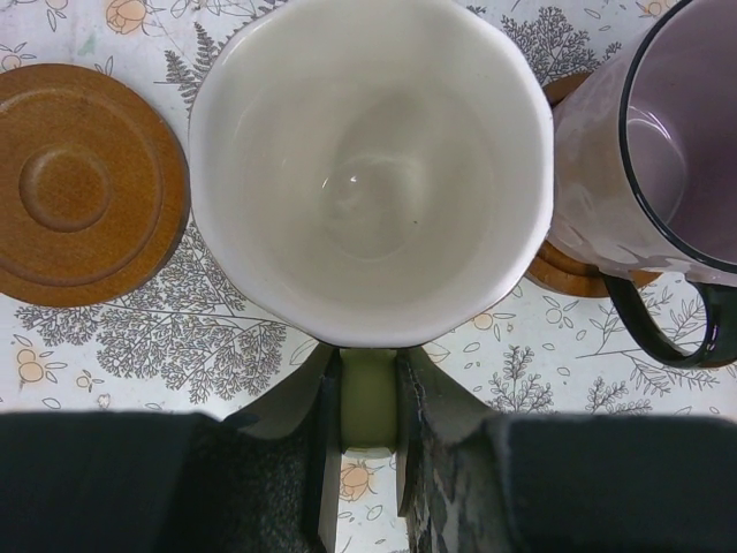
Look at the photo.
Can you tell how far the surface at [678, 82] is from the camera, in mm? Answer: approximately 185mm
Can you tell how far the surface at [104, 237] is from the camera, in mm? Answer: approximately 205mm
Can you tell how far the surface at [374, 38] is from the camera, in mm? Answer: approximately 106mm
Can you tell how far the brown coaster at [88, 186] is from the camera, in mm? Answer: approximately 206mm
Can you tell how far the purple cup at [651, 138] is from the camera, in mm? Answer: approximately 216mm
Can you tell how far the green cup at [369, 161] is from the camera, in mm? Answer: approximately 140mm
